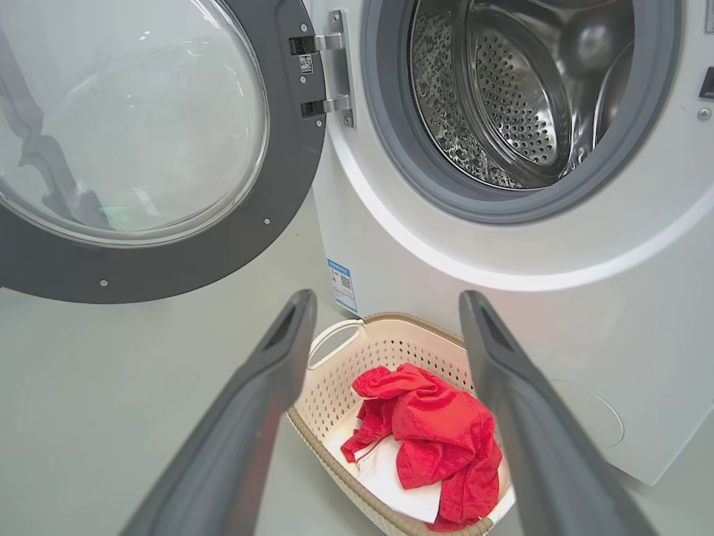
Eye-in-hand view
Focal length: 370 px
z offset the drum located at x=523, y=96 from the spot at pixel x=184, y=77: 0.32 metres.
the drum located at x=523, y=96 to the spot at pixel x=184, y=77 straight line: 0.60 metres.
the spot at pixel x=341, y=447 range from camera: 0.51 metres.
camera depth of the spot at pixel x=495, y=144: 0.78 metres.
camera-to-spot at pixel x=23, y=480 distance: 0.52 metres.
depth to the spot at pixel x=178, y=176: 0.41 metres.
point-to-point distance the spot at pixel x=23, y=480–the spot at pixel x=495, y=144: 1.01 metres.
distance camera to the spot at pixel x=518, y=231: 0.41 metres.
